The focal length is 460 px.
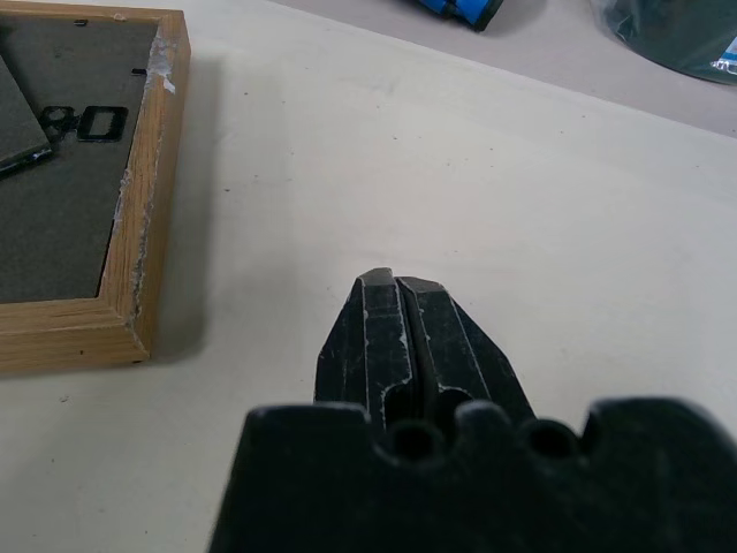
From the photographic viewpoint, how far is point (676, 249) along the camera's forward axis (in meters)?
0.186

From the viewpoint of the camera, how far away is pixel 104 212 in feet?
0.438

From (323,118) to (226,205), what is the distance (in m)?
0.068

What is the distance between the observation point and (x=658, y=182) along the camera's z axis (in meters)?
0.212

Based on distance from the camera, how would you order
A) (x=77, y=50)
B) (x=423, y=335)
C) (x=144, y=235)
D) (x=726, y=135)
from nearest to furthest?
(x=423, y=335), (x=144, y=235), (x=77, y=50), (x=726, y=135)

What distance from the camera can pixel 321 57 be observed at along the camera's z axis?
237 mm

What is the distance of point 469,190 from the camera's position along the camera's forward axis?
0.626 feet

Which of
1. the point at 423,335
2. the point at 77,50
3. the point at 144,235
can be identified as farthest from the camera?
the point at 77,50

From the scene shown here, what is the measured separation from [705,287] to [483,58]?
0.168 meters

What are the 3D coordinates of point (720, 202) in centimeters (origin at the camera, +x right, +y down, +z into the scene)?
(16.7, -3.4, 20.9)

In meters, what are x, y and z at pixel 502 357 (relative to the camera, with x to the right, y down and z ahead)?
(0.022, 0.013, 0.071)

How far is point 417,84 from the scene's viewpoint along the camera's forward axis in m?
0.233

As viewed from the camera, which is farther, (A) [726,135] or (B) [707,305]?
(A) [726,135]

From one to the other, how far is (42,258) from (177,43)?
0.122 m

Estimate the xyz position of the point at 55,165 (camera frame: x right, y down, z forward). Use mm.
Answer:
(-98, -35, 143)

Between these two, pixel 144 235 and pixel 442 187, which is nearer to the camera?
pixel 144 235

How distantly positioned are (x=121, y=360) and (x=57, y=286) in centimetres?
2.6

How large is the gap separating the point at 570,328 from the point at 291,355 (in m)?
0.095

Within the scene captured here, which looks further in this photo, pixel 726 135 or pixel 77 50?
pixel 726 135

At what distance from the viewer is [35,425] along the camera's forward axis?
0.116m

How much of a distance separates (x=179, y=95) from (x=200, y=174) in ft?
0.146

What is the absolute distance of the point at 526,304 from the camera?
15.9cm

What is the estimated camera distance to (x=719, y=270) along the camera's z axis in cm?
18.2
